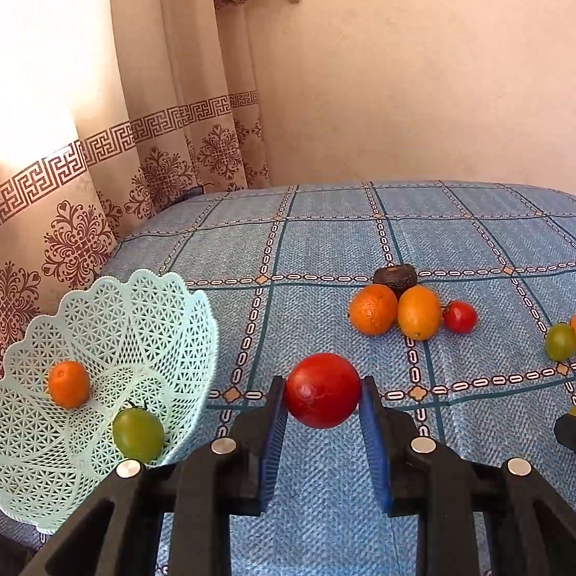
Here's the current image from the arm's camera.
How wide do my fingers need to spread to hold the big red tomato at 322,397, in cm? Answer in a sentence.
From the image, the width of the big red tomato at 322,397 is estimated at 3 cm.
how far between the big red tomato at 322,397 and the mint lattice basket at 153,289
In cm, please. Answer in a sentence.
The distance of the big red tomato at 322,397 from the mint lattice basket at 153,289 is about 19 cm.
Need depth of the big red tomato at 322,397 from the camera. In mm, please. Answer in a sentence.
The z-distance from the camera to the big red tomato at 322,397 is 107 mm.
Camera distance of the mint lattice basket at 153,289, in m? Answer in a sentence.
In this image, the depth of the mint lattice basket at 153,289 is roughly 0.23 m.
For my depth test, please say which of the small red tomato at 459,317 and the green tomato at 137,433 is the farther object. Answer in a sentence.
Comparing the small red tomato at 459,317 with the green tomato at 137,433, the object at greater depth is the small red tomato.
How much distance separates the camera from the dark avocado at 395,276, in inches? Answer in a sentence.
Relative to the camera, the dark avocado at 395,276 sits at a depth of 10 in.
